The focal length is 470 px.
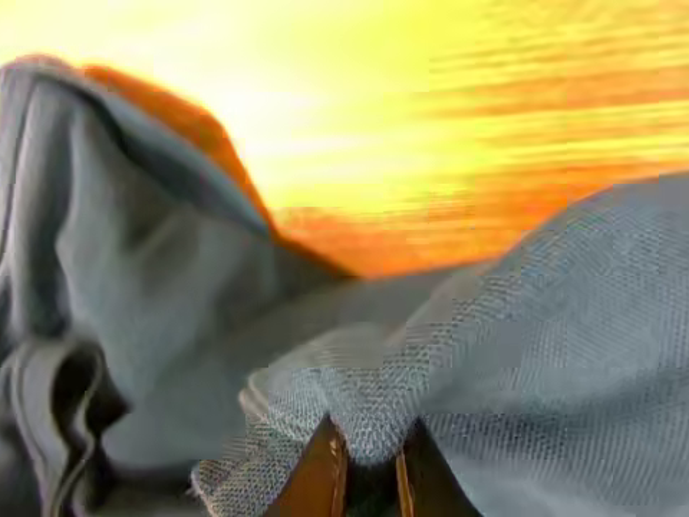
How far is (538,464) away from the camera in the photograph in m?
0.12

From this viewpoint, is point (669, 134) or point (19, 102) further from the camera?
point (19, 102)

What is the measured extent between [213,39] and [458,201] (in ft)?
0.45

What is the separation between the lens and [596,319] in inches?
5.27

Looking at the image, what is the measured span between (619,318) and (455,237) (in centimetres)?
7.3

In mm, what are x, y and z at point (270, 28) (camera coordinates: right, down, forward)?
(-33, -104, 212)

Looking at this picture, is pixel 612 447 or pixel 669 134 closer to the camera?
pixel 612 447

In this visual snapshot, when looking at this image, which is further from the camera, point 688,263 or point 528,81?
point 528,81

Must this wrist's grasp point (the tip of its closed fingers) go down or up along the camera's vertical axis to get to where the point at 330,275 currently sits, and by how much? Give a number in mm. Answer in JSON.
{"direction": "up", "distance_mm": 27}

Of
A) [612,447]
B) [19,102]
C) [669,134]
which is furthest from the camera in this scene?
[19,102]

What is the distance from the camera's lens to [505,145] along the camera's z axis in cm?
18.4

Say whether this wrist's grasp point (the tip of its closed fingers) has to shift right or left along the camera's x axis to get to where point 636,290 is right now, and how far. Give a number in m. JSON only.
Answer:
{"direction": "right", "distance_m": 0.084}

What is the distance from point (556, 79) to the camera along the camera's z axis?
6.93 inches

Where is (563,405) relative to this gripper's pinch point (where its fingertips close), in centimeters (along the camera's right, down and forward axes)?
(5.6, 0.8, 3.5)

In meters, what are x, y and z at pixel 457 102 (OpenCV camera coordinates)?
(0.047, -0.064, 0.188)

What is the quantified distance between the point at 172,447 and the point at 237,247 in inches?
3.11

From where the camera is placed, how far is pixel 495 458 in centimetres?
11.8

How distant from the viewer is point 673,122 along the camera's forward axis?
0.539 ft

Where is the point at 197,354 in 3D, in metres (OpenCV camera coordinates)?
(-0.055, 0.036, 0.181)

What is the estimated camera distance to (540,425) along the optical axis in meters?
0.13

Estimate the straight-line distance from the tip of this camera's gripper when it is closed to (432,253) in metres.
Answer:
0.11

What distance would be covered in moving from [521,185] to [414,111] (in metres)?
0.06

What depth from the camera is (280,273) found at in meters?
0.20

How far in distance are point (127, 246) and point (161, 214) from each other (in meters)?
0.02

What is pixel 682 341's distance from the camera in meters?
0.14

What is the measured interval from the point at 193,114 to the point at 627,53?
18.9 centimetres

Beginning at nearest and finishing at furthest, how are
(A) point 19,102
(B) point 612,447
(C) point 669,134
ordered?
(B) point 612,447 → (C) point 669,134 → (A) point 19,102
